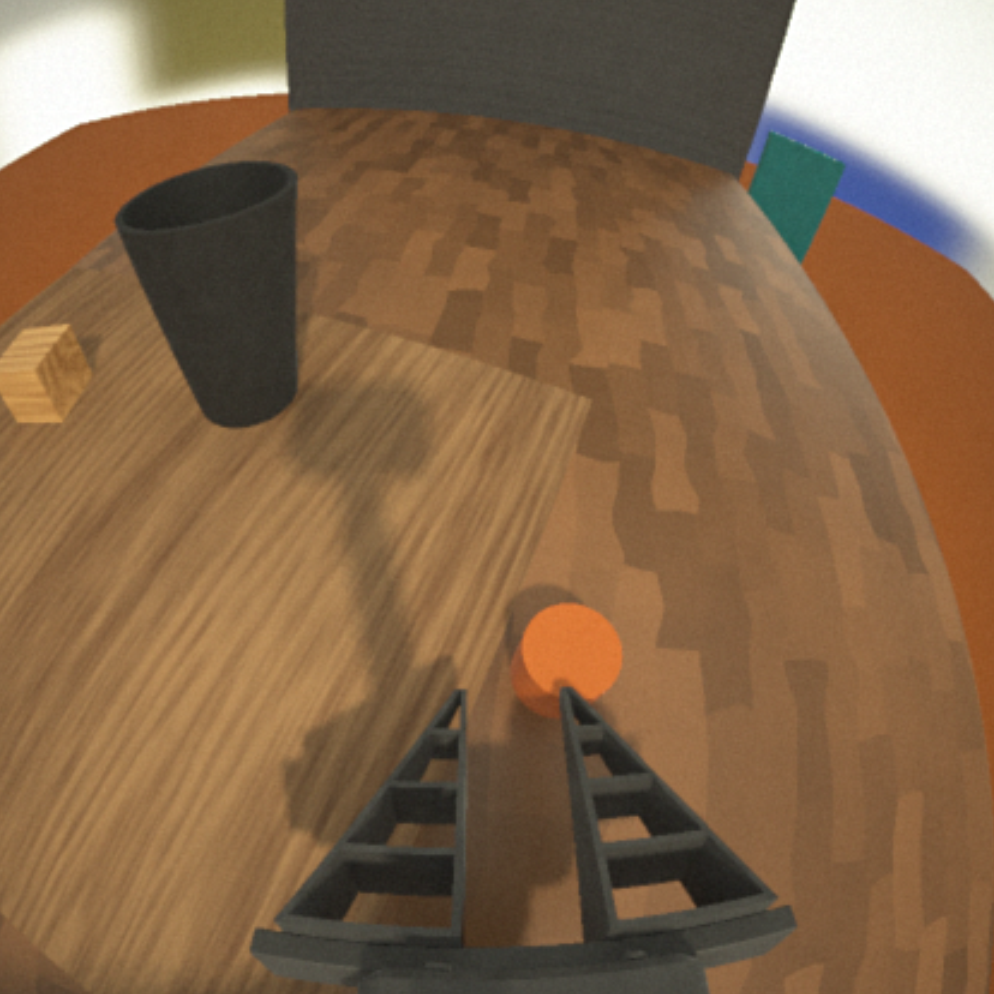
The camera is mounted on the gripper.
What translation, sideways and vertical only, points the jaws at the cup at <222, 282> in mm? Roughly is fine.
95 mm left, 108 mm up
From the wrist camera, does the cylinder at <565, 656> show up left or right of the gripper?
right
Compute the x-y correction (gripper frame, no approach) needed to point the gripper at the block at <42, 373>. [mm] Roughly is fine.
212 mm left, 81 mm up
